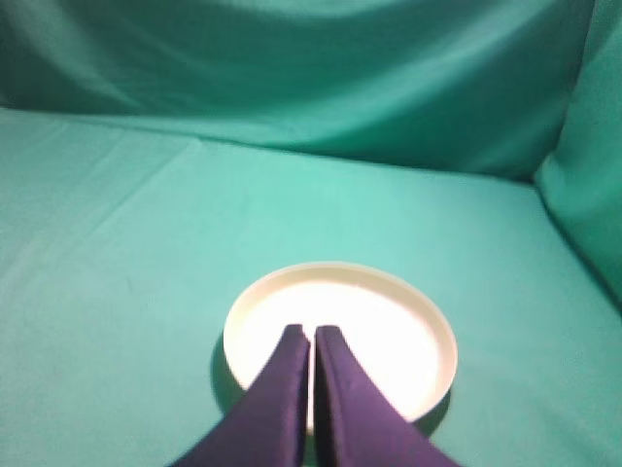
### Assess if pixel x=104, y=91 is at a larger distance from the camera than the plate @ x=389, y=322. (yes/no)
Yes.

### How far is pixel x=434, y=37 from where the picture was taken in centimetres?
Somewhere near 65 cm.

### What's the distance from my viewpoint to pixel x=131, y=448 in centimetres?
Somewhere near 31 cm.

